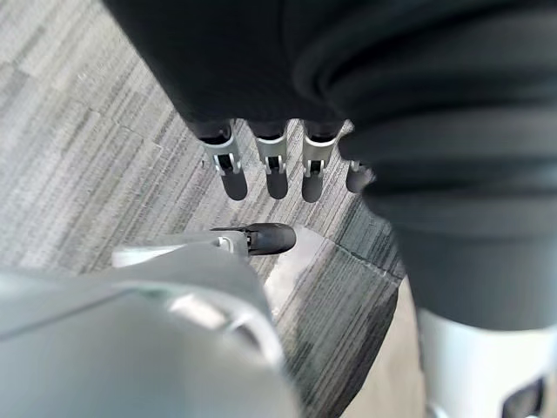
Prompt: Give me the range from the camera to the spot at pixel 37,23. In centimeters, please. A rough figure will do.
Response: 53 centimeters

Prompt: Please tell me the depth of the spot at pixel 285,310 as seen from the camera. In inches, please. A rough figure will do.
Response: 21 inches

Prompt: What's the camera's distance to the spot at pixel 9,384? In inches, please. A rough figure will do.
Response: 2 inches

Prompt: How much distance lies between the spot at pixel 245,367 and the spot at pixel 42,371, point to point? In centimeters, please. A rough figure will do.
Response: 6 centimeters

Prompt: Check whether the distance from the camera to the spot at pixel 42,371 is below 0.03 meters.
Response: no

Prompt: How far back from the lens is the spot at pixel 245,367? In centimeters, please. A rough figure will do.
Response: 10 centimeters

